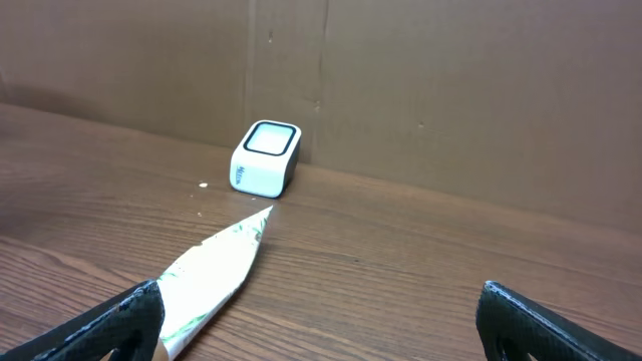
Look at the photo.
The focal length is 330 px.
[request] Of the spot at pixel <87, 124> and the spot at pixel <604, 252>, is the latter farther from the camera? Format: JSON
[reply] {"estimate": false}
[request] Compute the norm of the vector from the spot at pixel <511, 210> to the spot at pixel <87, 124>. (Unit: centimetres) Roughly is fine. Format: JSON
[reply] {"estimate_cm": 90}
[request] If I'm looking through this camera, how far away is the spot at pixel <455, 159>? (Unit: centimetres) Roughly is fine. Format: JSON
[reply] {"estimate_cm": 59}
